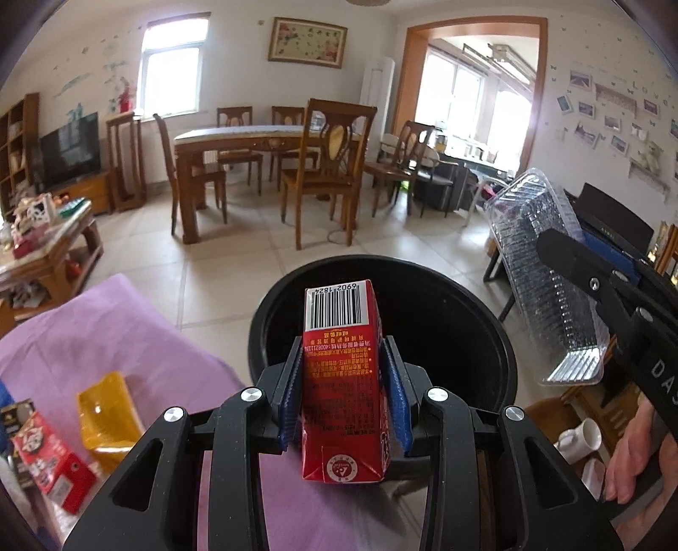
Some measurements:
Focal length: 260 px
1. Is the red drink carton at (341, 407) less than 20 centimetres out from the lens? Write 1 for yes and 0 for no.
1
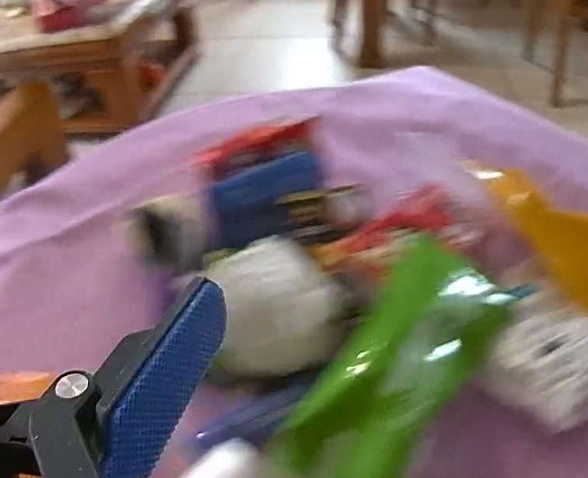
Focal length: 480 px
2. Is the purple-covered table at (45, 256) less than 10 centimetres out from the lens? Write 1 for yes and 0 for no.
0
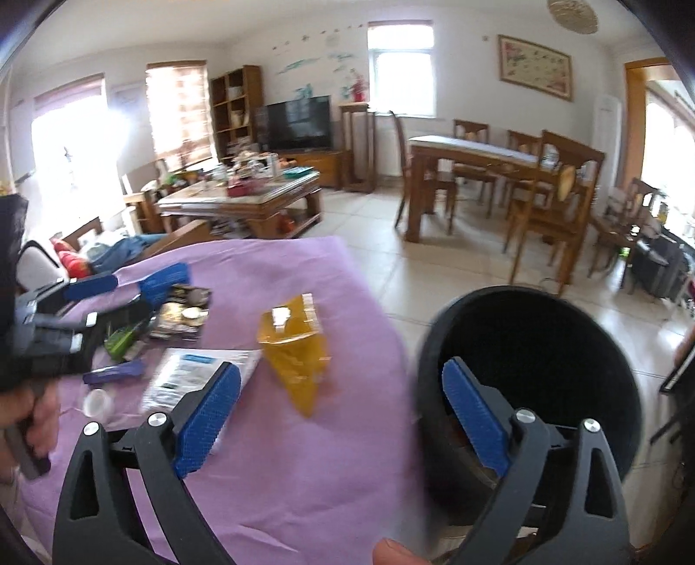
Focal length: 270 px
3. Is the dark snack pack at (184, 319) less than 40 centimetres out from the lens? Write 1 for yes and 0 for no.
1
